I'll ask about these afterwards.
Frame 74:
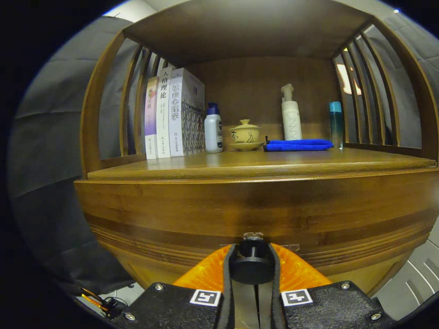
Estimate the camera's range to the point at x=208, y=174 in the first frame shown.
approx. 160 millimeters
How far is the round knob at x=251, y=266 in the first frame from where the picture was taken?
approx. 104 millimeters
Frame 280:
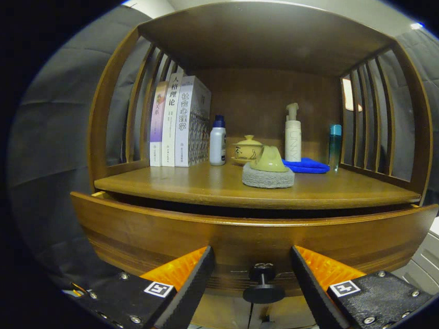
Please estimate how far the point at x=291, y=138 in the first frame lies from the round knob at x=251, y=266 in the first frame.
approx. 356 millimeters
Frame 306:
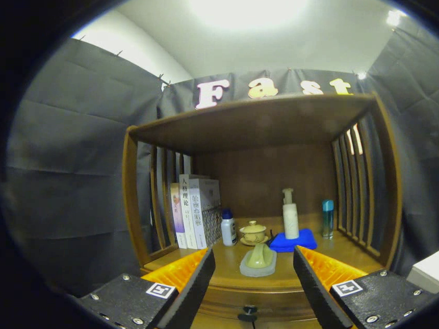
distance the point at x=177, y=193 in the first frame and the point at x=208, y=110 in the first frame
approx. 299 millimeters
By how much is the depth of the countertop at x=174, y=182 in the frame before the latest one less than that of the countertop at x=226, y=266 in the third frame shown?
99 millimeters
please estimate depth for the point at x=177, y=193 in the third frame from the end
approx. 161 millimeters
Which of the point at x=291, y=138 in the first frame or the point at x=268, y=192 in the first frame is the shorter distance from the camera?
the point at x=268, y=192 in the first frame
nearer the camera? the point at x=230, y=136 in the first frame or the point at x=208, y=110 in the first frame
the point at x=208, y=110 in the first frame
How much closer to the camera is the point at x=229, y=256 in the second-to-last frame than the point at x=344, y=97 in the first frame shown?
240 millimeters
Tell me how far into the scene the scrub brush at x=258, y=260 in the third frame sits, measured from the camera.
approx. 288 millimeters
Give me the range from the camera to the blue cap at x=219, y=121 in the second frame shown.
approx. 407 millimeters
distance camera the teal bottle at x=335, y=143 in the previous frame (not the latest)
approx. 375 millimeters
